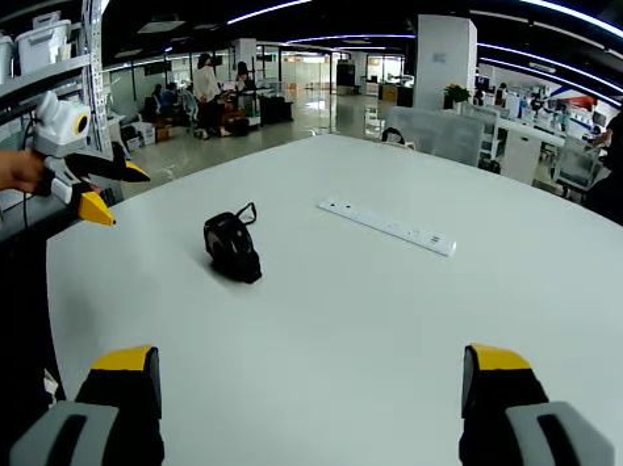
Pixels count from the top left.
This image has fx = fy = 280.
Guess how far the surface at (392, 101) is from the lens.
513.4 centimeters
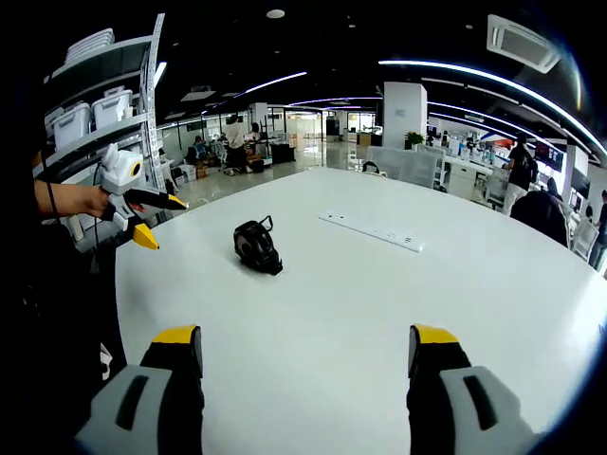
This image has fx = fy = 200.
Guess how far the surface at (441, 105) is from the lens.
408.5 centimeters
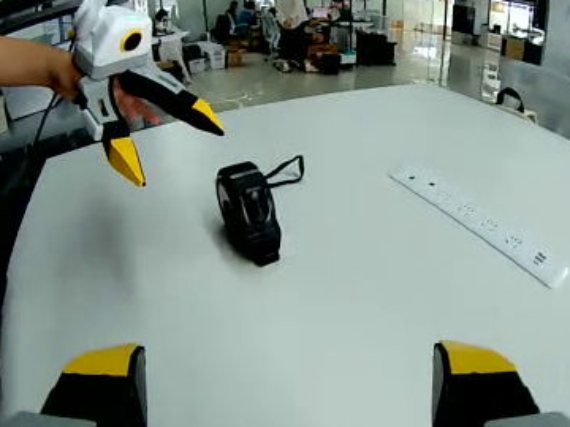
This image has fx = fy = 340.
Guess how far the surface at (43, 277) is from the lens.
32.1 centimeters
